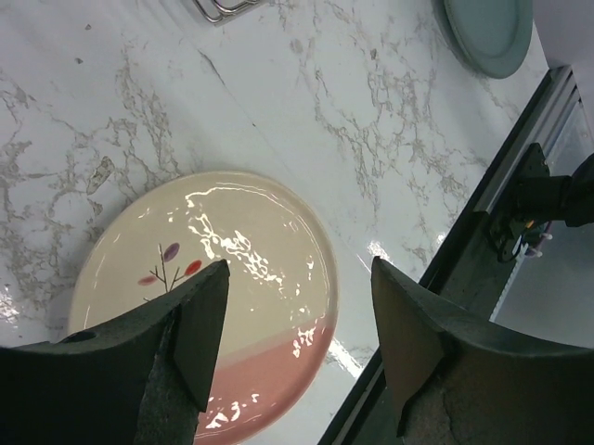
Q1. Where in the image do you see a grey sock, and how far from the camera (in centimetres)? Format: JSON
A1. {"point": null, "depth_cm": null}

